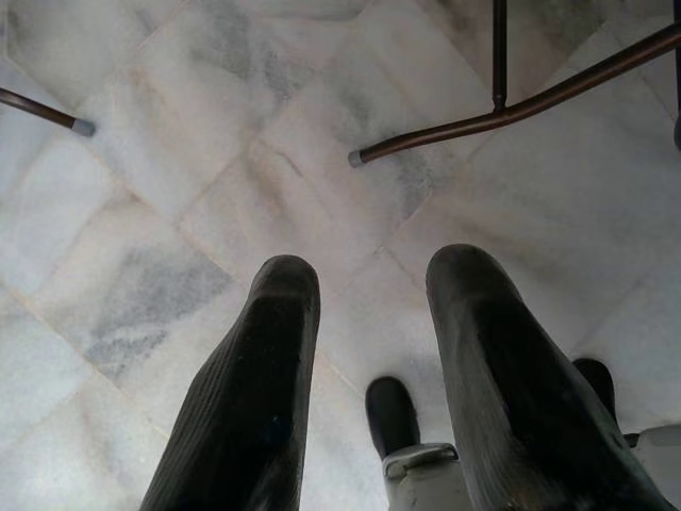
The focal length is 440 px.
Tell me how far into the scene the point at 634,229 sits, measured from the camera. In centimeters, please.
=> approximately 68.3 centimeters
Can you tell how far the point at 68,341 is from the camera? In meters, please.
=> approximately 0.695 meters
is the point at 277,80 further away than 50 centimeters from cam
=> yes
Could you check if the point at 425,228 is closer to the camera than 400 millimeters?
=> no
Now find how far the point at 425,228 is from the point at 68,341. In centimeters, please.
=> approximately 60.4 centimeters
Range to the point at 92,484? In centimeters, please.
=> approximately 66.8 centimeters
